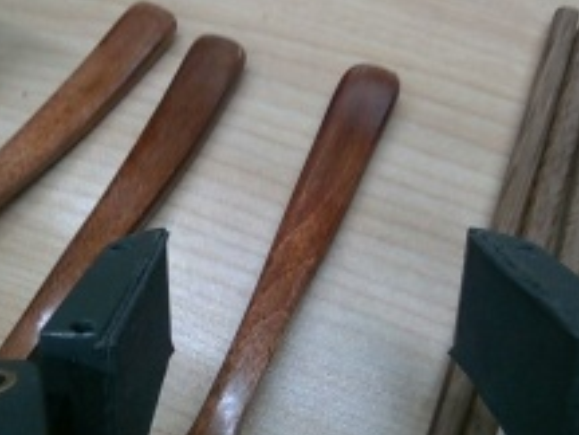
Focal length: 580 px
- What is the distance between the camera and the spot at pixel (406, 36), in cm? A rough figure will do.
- The depth is 17 cm.
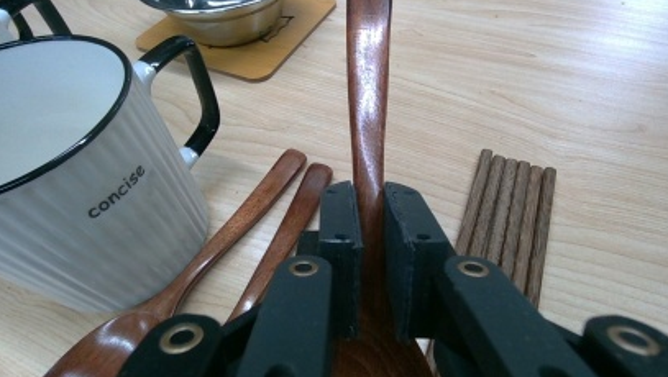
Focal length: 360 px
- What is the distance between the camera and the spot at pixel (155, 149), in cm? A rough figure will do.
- The depth is 14 cm.
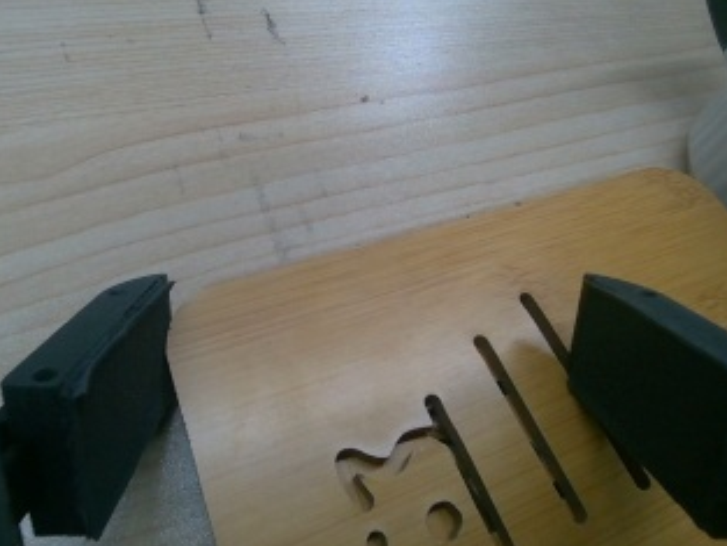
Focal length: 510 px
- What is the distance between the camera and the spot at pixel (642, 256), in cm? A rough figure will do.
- The depth is 11 cm.
